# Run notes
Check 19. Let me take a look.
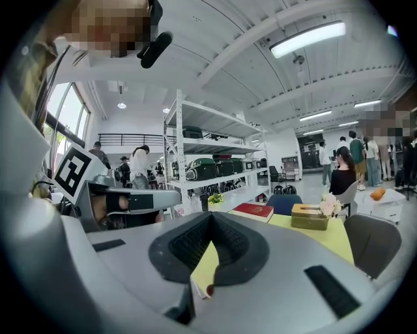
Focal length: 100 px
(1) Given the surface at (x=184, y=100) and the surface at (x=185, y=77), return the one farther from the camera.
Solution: The farther one is the surface at (x=185, y=77).
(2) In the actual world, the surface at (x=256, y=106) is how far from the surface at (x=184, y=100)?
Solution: I get 2.65 m.
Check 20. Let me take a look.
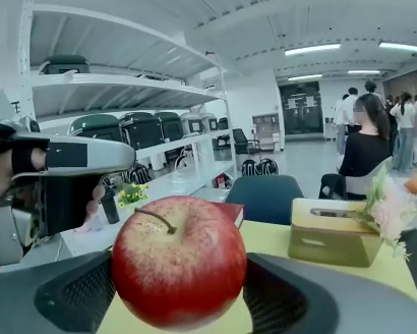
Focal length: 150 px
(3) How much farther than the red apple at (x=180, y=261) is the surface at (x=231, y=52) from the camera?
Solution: About 3.40 m further away.
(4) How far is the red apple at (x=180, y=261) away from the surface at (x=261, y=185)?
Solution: Approximately 0.70 m.
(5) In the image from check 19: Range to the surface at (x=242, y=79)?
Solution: Around 1.64 m.
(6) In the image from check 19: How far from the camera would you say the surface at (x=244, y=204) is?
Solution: It's about 0.78 m away.
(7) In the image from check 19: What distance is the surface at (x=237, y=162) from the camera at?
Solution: Around 1.49 m.
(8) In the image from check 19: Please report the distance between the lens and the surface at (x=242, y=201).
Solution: Roughly 1.32 m.
